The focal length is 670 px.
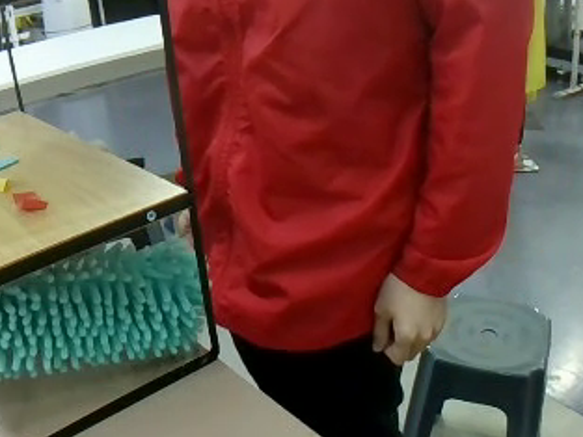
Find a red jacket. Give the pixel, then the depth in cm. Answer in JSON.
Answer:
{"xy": [347, 79], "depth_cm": 57.3}

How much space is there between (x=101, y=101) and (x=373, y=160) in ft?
13.338

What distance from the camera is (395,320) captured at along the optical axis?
0.633 m

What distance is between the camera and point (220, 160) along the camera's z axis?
2.246 feet

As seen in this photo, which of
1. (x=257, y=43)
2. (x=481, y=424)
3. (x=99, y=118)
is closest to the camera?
(x=257, y=43)

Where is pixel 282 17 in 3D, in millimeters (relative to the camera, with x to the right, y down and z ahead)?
(-7, -174, 562)

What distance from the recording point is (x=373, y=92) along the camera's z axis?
0.578m

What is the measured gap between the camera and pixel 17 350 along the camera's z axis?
0.502 metres

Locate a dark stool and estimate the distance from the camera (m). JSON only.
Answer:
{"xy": [488, 339], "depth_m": 1.304}

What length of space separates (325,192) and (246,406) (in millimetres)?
212

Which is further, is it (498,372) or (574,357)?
(574,357)

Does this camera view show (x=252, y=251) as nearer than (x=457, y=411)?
Yes

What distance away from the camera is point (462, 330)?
1343 mm

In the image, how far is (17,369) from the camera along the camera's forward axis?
0.507m

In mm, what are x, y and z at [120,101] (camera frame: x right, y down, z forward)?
(-1130, -797, 4330)

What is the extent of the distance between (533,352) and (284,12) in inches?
37.59

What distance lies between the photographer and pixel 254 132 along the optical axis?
633 millimetres

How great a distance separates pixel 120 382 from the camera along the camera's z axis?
1.847 ft

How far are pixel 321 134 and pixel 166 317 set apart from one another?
0.687 feet
